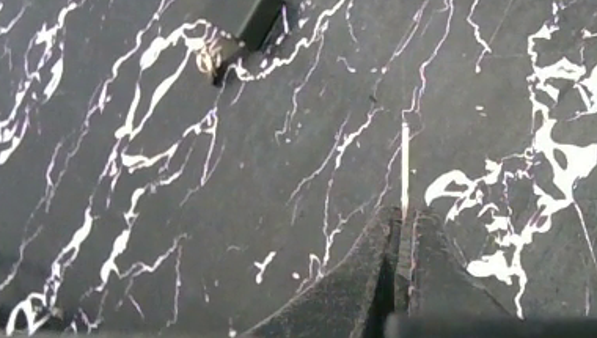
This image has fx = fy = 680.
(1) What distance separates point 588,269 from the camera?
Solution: about 23.5 centimetres
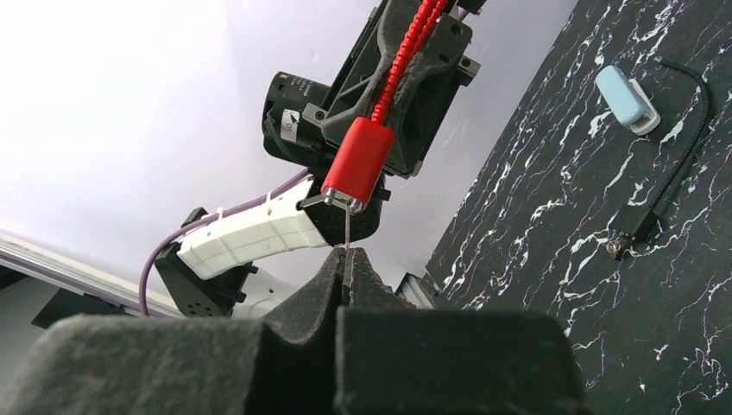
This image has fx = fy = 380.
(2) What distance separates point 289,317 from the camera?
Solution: about 7.8 centimetres
